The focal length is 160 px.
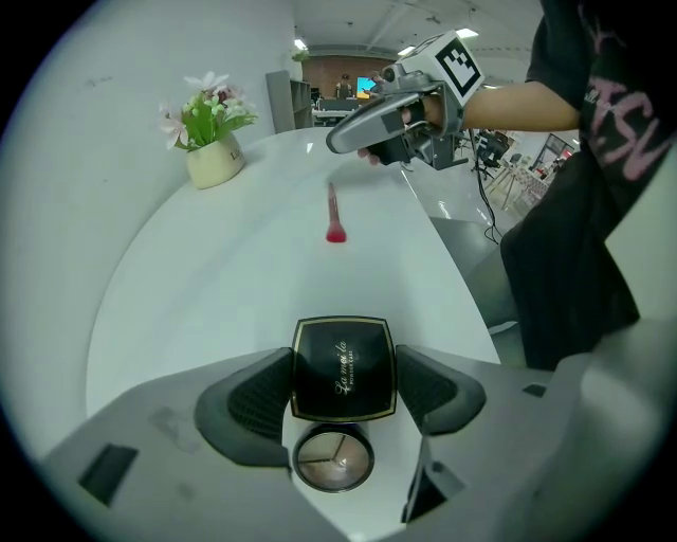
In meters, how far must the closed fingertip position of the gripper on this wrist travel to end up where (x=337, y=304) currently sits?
0.035

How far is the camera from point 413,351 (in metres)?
0.099

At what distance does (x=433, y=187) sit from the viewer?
185.2 centimetres

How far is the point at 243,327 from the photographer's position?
11.7 centimetres

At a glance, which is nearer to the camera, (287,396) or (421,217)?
(287,396)

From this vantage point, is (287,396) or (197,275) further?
(197,275)

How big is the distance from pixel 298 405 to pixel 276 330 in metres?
0.058

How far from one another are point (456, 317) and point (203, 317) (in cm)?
23.4

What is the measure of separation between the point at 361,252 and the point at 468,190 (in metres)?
2.974

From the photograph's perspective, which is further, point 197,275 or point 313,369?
point 197,275

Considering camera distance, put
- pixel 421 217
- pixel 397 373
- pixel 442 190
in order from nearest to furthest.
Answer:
pixel 397 373 < pixel 421 217 < pixel 442 190

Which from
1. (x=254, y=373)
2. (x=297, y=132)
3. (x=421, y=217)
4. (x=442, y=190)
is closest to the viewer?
(x=254, y=373)

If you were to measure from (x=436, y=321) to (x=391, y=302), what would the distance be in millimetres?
44

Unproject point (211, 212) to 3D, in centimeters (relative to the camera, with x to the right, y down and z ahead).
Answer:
(-19.8, -9.0, 19.7)

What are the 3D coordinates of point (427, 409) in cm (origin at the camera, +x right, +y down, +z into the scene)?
(5.3, 8.3, 7.2)

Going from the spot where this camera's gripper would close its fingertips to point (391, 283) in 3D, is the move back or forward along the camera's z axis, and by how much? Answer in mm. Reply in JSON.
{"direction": "forward", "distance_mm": 33}

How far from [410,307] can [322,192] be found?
192mm

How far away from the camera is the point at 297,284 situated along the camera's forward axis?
140mm

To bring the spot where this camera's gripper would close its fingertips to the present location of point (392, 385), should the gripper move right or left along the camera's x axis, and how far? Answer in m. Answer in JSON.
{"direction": "right", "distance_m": 0.025}

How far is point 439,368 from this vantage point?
7.2 centimetres

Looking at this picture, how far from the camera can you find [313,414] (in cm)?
7.5

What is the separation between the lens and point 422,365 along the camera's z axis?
0.083 meters

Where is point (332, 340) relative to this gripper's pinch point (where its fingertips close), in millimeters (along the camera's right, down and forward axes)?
(-13, -9, -12)

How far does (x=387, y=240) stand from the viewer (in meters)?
0.171

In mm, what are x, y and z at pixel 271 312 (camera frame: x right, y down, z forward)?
(-58, 35, 125)

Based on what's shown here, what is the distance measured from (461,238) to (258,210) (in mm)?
1580

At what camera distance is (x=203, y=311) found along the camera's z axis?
121 millimetres
